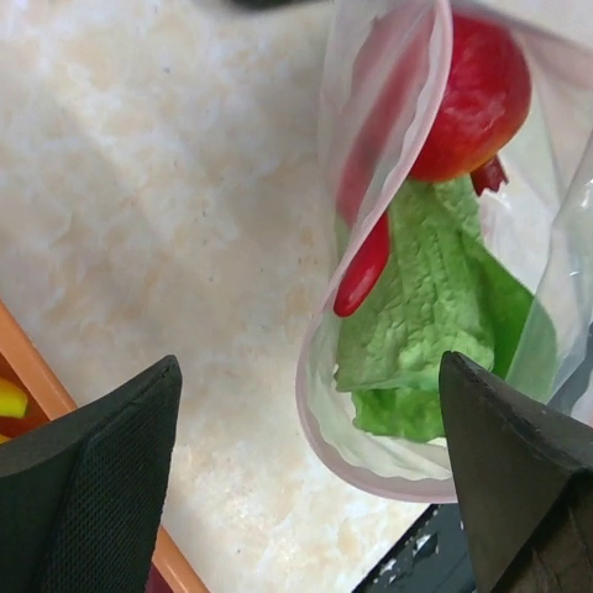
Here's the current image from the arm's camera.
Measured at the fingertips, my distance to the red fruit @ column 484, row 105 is 12.8 cm.
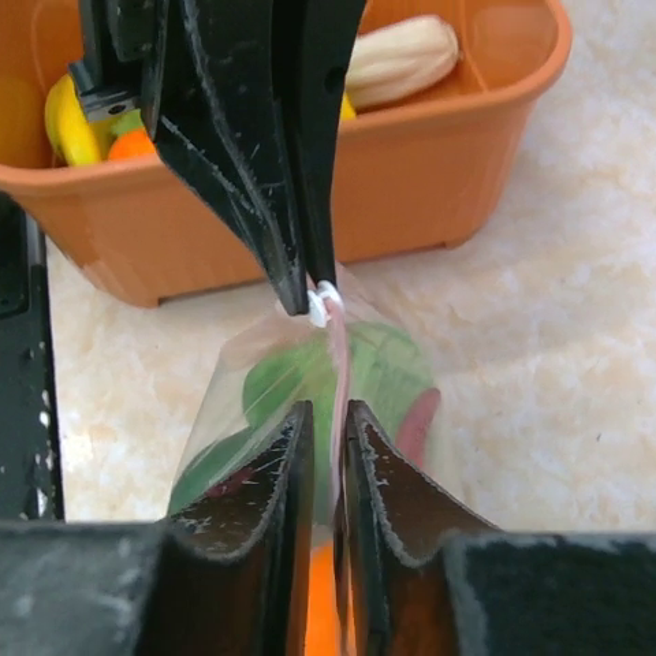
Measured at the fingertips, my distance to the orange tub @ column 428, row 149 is 25.2 cm.
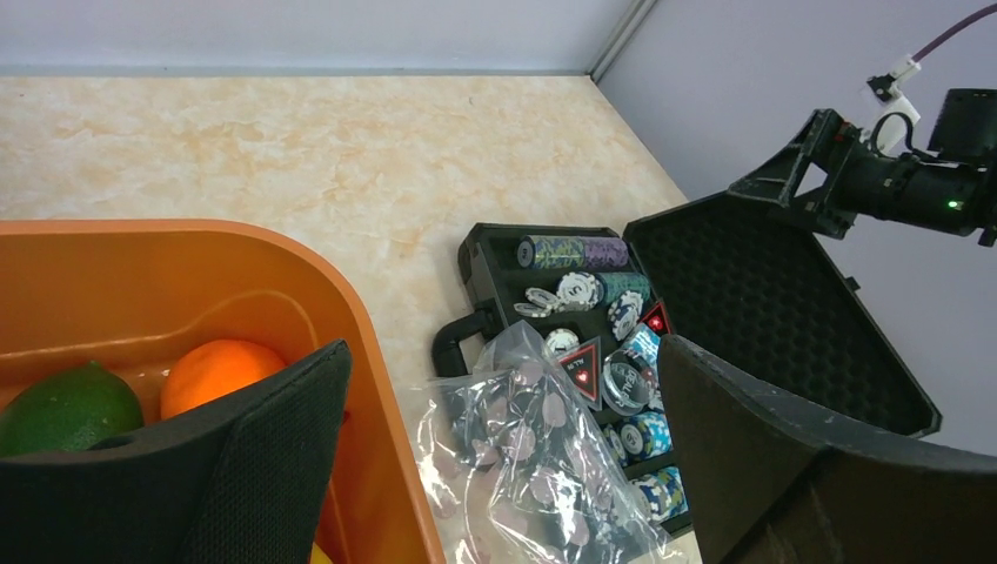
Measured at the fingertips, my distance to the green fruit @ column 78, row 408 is 25.8 cm.
